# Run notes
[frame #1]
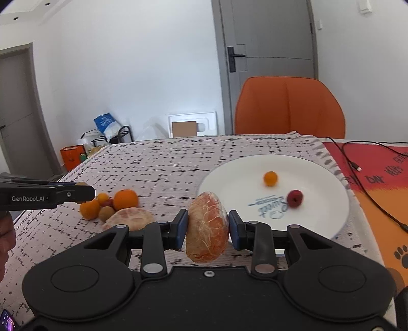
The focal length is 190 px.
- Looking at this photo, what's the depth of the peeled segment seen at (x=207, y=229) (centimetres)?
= 11.7
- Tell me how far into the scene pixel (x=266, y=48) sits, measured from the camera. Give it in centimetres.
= 134.1
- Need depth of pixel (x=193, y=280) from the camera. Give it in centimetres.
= 5.2
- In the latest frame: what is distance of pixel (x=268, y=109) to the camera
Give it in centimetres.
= 71.1
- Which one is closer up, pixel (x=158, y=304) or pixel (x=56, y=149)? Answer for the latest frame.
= pixel (x=158, y=304)
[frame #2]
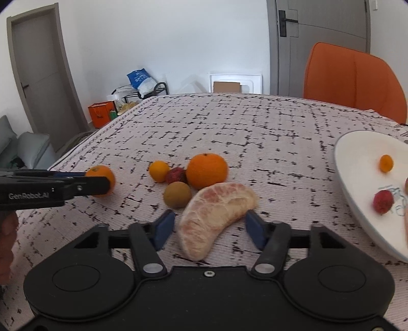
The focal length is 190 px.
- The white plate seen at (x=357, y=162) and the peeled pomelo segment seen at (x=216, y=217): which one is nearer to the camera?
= peeled pomelo segment
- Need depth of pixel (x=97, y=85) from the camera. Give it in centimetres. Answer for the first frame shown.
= 172.5
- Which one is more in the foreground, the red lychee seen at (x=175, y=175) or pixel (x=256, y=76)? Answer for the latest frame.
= red lychee seen at (x=175, y=175)
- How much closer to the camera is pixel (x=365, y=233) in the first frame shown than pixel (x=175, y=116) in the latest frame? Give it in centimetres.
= 19.0
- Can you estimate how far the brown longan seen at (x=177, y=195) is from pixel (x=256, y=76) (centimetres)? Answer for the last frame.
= 156.5
